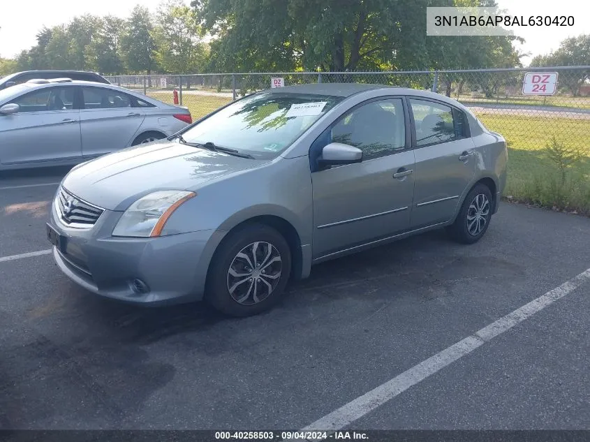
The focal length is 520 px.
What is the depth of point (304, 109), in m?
4.56
